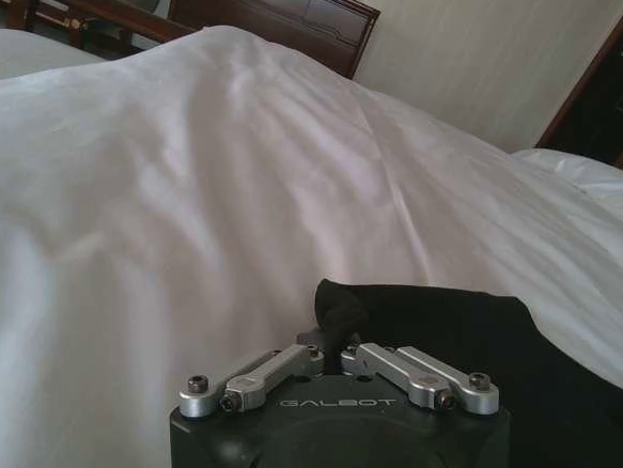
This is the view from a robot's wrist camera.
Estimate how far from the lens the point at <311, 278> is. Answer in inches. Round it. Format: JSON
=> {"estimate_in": 10}
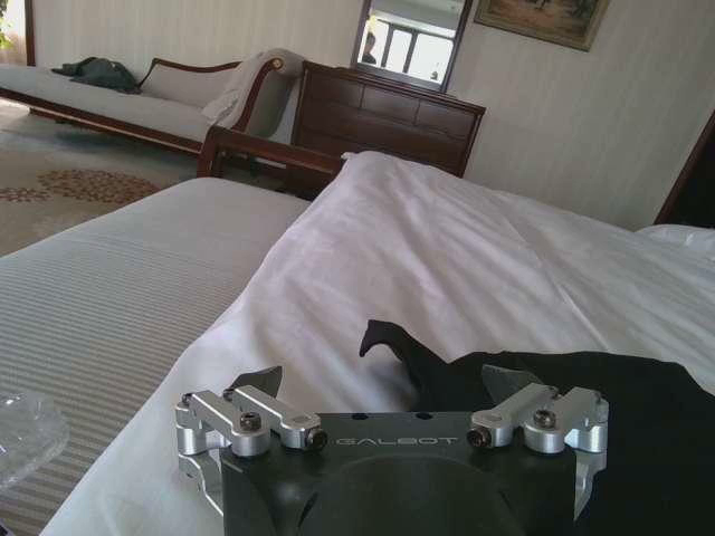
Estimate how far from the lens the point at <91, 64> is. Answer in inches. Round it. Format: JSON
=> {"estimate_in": 118}
